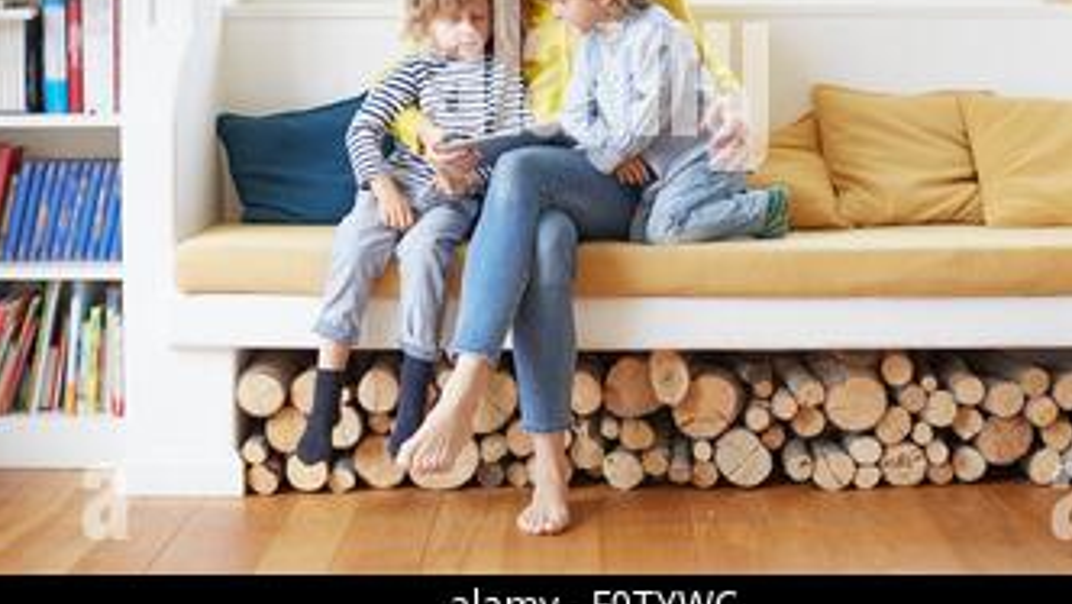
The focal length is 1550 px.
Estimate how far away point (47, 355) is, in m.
3.242
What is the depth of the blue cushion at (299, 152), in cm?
322.3
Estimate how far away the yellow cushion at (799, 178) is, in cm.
321.1
